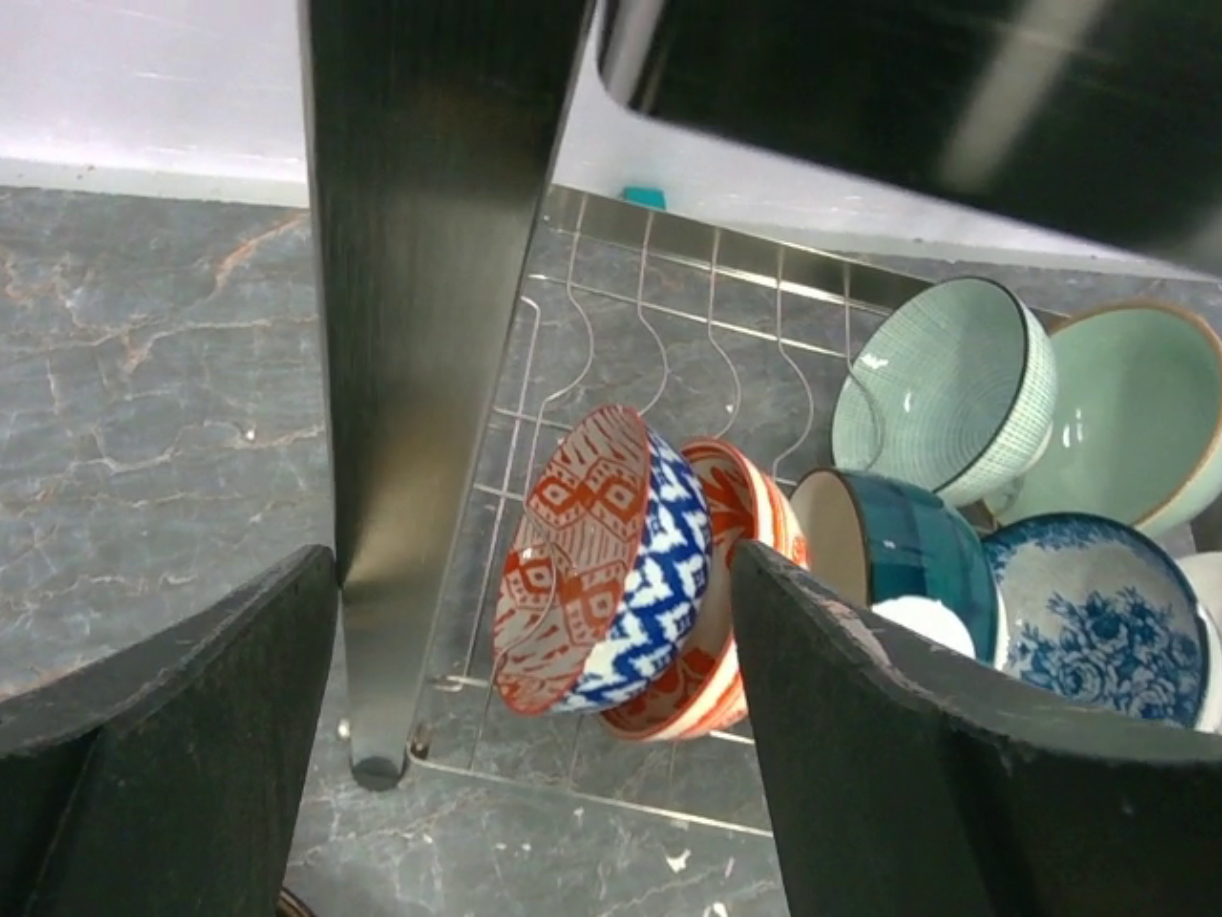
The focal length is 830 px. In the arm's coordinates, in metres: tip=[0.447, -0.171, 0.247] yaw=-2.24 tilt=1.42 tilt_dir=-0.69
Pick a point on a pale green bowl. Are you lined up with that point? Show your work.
Pale green bowl: pixel (1138, 459)
Where the gripper would land if it went straight down: (445, 783)
Gap right in the picture ~ 0.295 m
Gap up in the picture ~ 0.125 m
Picture right, in the arm's axes = (cos(yaw), sin(yaw)) = (cos(-2.24), sin(-2.24)) = (-0.620, -0.784)
Picture up, in the arm's axes = (-sin(yaw), cos(yaw)) = (0.784, -0.620)
Move = gap right * picture right + gap up * picture up = 0.295 * (-0.620, -0.784) + 0.125 * (0.784, -0.620) = (-0.085, -0.309) m
New position = tip + move = (0.447, -0.171) + (-0.085, -0.309) = (0.362, -0.480) m
Length of the move = sqrt((-0.085)**2 + (-0.309)**2) = 0.320 m
Lined up (within 0.02 m)? 0.320 >= 0.02, so no
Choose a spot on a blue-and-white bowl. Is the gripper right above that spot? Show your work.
Blue-and-white bowl: pixel (1104, 619)
Where the gripper would land if it went straight down: (445, 783)
Gap right in the picture ~ 0.251 m
Gap up in the picture ~ 0.050 m
Picture right, in the arm's axes = (cos(yaw), sin(yaw)) = (cos(-2.24), sin(-2.24)) = (-0.620, -0.784)
Picture up, in the arm's axes = (-sin(yaw), cos(yaw)) = (0.784, -0.620)
Move = gap right * picture right + gap up * picture up = 0.251 * (-0.620, -0.784) + 0.050 * (0.784, -0.620) = (-0.116, -0.228) m
New position = tip + move = (0.447, -0.171) + (-0.116, -0.228) = (0.331, -0.399) m
Length of the move = sqrt((-0.116)**2 + (-0.228)**2) = 0.256 m
Lined up (within 0.02 m)? 0.256 >= 0.02, so no
